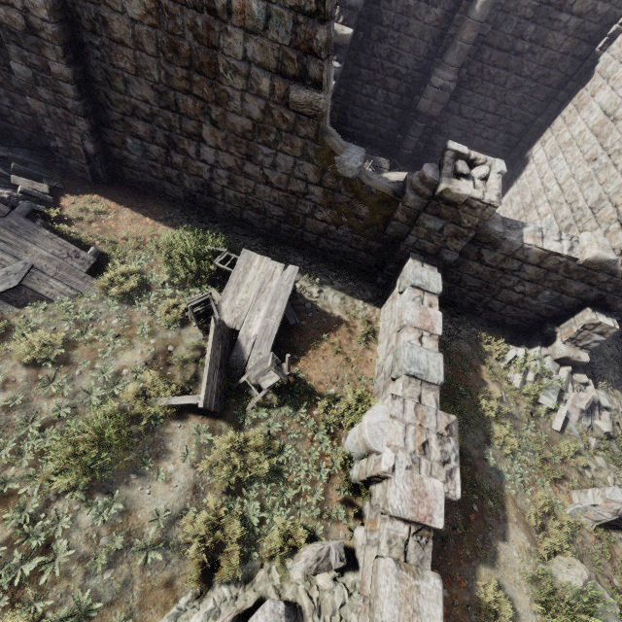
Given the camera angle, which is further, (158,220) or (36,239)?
(158,220)

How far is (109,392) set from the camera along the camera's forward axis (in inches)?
215

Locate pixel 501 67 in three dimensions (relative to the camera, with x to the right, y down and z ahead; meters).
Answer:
(7.40, -9.44, 12.05)

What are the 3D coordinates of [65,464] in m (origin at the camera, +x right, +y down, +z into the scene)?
(-3.75, 2.34, 4.75)

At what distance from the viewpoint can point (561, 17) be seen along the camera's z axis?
35.1 ft

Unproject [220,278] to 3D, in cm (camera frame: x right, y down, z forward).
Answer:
(-221, -79, 756)

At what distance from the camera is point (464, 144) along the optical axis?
567 inches

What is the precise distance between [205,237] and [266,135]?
2.76 m

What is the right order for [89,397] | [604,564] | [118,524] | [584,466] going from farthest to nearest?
[584,466] → [604,564] → [89,397] → [118,524]

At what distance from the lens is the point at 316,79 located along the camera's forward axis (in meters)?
5.82

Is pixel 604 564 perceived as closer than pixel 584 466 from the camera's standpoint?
Yes

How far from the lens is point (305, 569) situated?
15.1 ft

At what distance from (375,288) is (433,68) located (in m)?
9.99

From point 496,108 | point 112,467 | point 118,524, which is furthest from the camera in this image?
point 496,108

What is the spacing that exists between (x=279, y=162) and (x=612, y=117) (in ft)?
34.1

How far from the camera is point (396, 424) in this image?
510cm

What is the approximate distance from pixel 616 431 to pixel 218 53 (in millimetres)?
13085

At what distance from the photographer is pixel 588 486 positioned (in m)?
7.04

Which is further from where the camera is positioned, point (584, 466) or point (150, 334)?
point (584, 466)

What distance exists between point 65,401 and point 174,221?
5.21 m

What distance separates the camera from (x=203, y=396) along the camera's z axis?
5375 millimetres

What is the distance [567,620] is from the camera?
5094mm

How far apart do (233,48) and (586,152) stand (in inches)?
436
